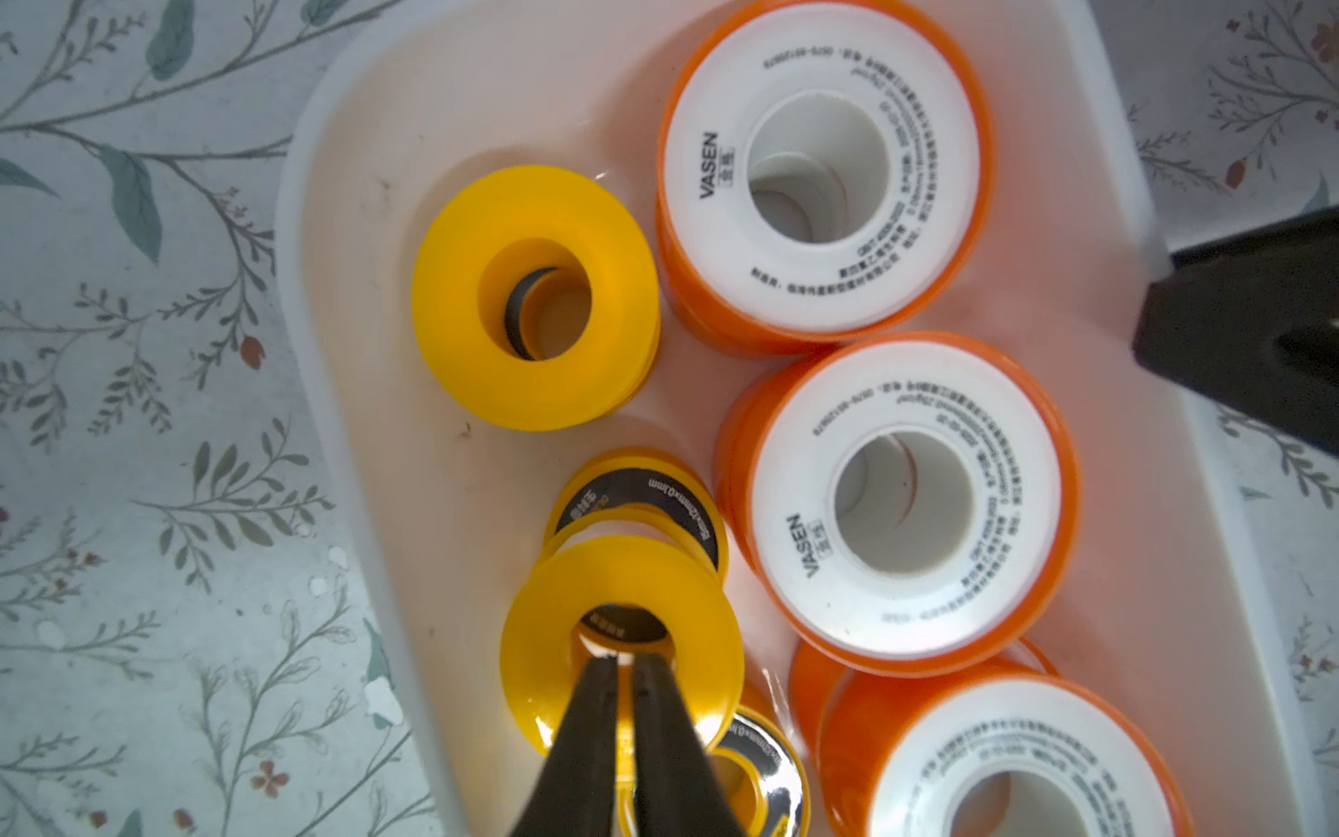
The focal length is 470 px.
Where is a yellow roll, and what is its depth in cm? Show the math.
Location: (537, 219)
Endpoints: (414, 314), (656, 282)
Span in pixels = √((656 − 414)² + (314 − 282)²) = 244 px
Real span ≈ 5.6 cm
Distance = focal length × real span ÷ span in pixels = 470 × 5.6 ÷ 244 = 10.8 cm
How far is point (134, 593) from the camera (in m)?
0.157
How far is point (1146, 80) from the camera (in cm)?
14.4
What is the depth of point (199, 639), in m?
0.156
